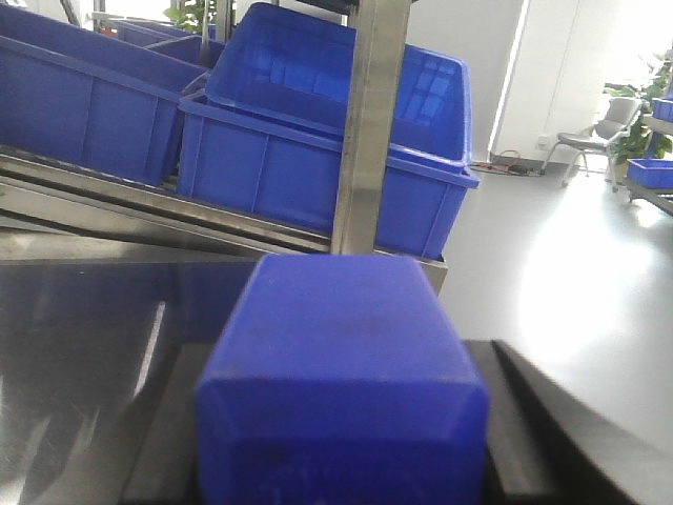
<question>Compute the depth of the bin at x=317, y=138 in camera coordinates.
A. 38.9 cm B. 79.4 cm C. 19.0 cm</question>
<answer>B.</answer>
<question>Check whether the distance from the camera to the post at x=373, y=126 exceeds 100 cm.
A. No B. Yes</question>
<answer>A.</answer>
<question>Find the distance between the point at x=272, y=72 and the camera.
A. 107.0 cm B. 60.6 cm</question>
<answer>A.</answer>
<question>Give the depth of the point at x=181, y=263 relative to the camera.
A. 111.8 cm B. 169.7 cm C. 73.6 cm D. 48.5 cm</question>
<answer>C.</answer>
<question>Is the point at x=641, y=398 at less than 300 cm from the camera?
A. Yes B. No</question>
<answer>A.</answer>
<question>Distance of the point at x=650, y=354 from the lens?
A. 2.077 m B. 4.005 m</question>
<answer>A.</answer>
